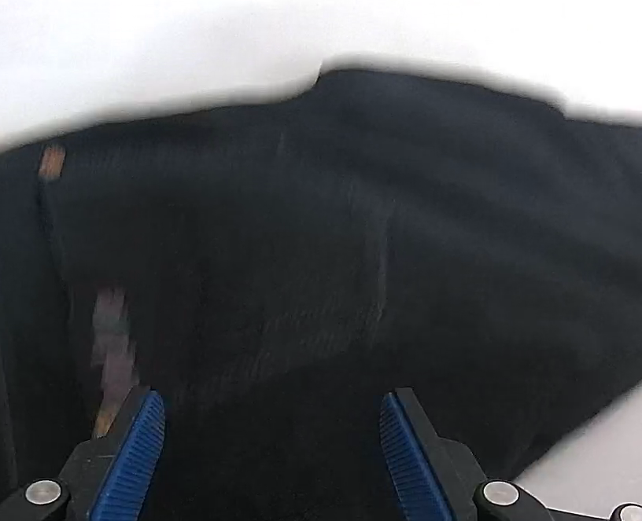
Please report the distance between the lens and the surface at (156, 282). Approximately 0.185 meters.
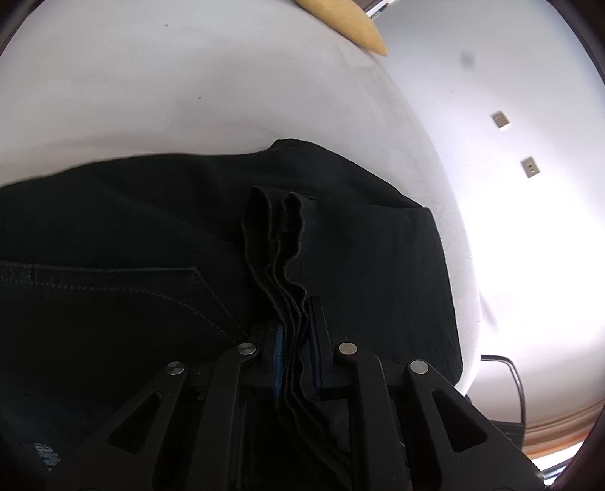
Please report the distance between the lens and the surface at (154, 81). Approximately 0.160 meters.
